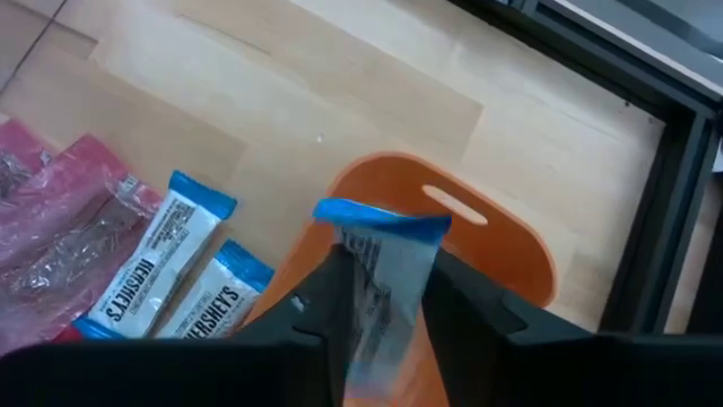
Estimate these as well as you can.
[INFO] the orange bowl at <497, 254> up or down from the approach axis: down
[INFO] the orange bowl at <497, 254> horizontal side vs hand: right
